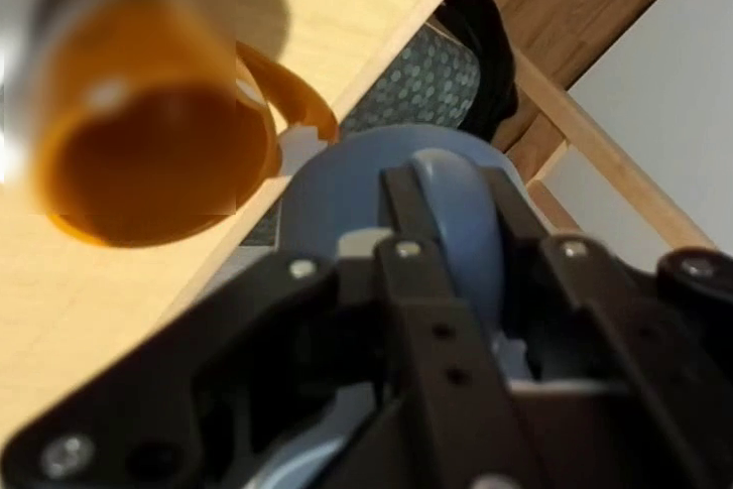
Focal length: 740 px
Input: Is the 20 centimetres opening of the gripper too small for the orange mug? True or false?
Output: false
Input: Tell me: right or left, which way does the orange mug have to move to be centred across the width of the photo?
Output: right
